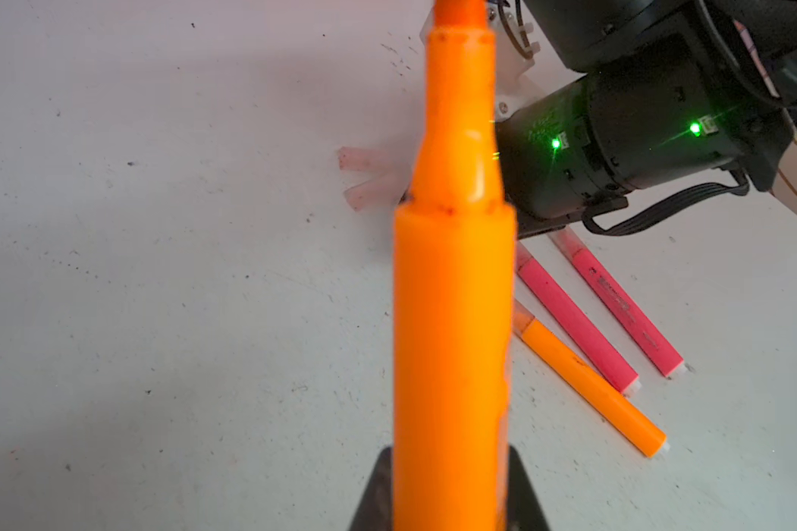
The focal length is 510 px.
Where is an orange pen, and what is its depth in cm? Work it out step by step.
Pixel: (454, 215)
Opposite edges: (394, 308), (510, 310)
Size in the image = sqrt((510 - 394)^2 + (310 - 308)^2) = 116 px
Real size: about 1.4 cm
Depth = focal length * real size / size in the image = 510 * 1.4 / 116 = 6.2 cm
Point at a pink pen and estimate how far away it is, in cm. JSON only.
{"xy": [616, 298], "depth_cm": 35.4}
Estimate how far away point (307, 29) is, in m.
0.471
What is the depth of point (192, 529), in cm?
19.9
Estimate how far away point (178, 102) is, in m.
0.351
